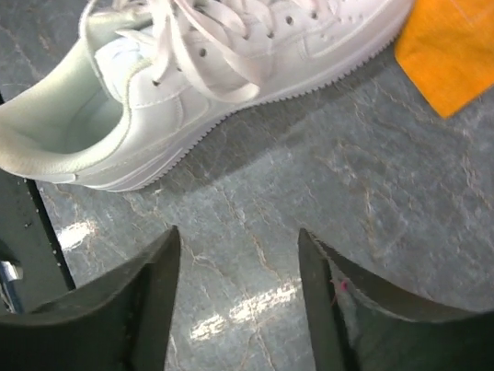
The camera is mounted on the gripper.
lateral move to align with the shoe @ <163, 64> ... 3.6 cm to the left
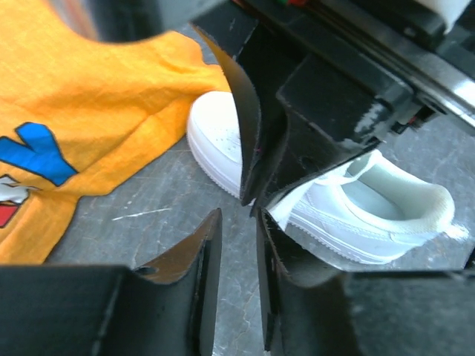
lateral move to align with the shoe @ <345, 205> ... 8.9 cm to the right
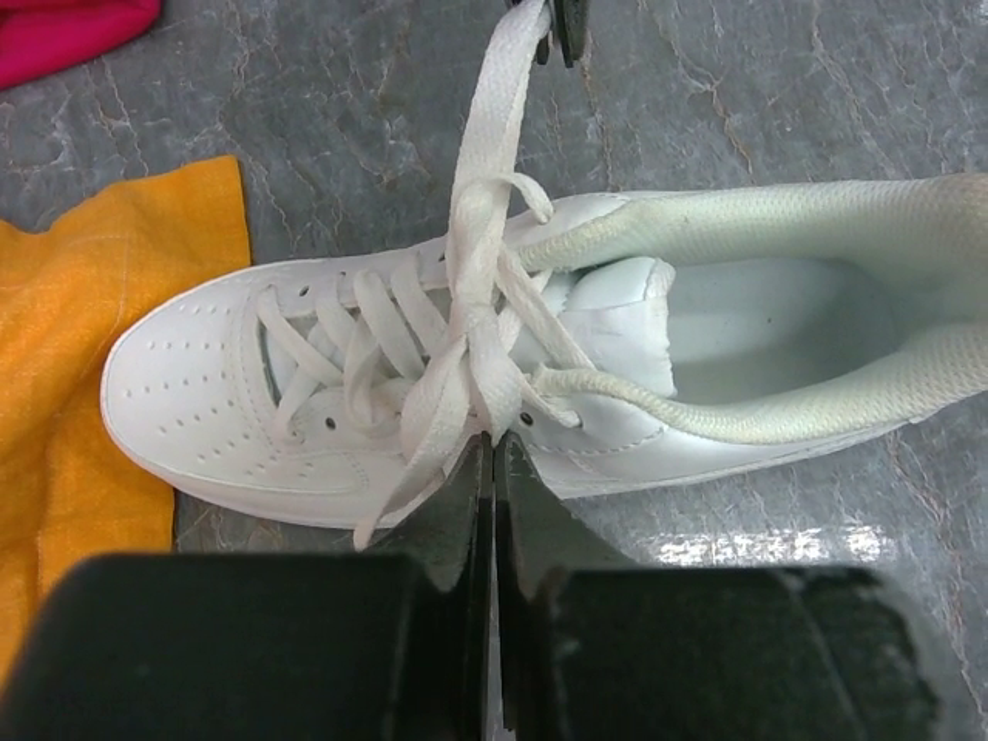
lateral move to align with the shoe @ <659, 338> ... 3.7 cm to the right
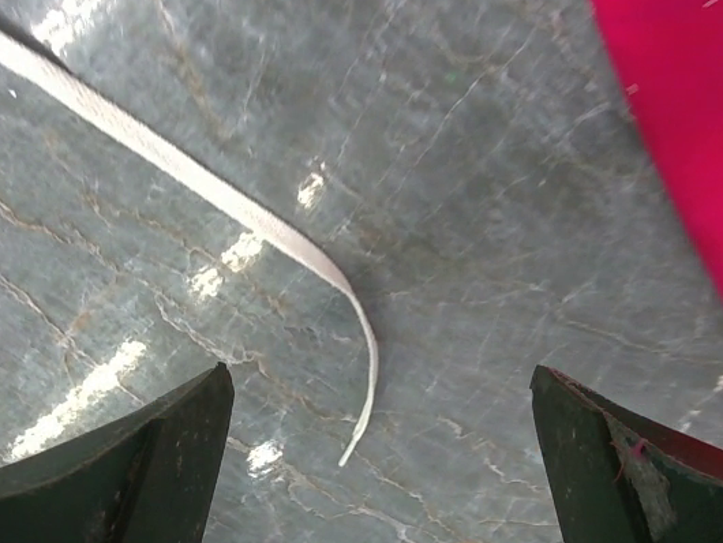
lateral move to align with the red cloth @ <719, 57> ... 9.1 cm to the right
